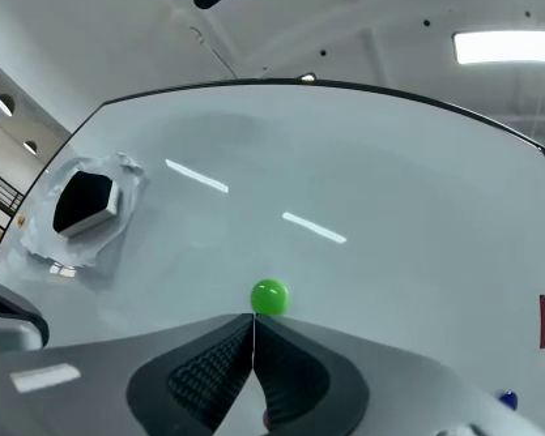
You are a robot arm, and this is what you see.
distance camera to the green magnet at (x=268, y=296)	15.0 cm.
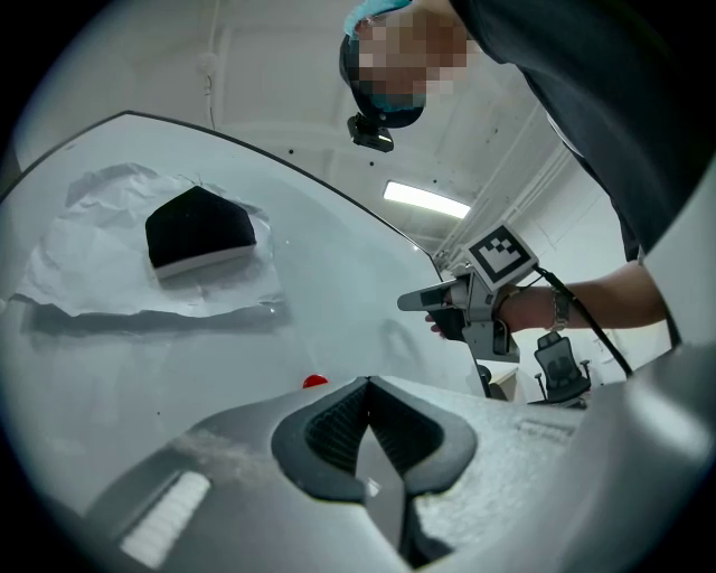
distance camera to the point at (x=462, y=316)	21.8 cm.
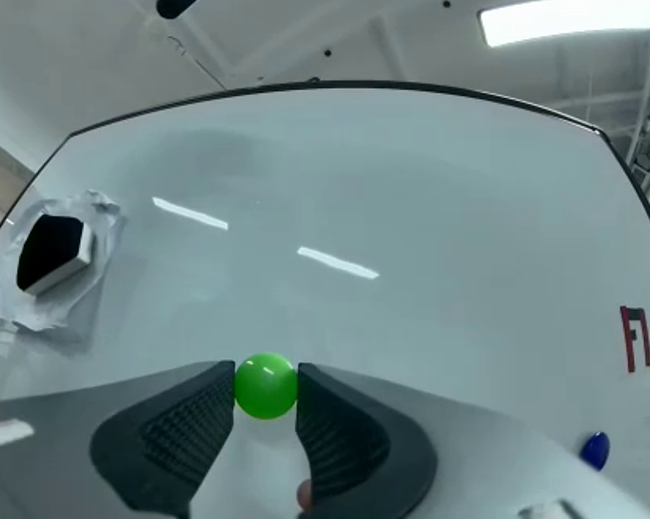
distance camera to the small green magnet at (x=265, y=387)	10.2 cm.
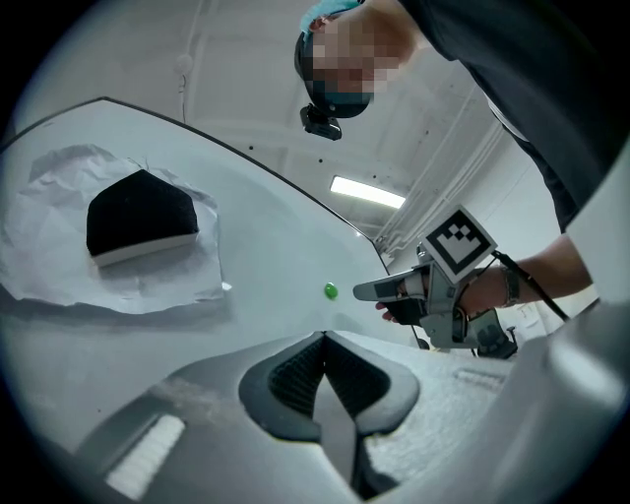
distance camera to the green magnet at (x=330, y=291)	26.7 cm.
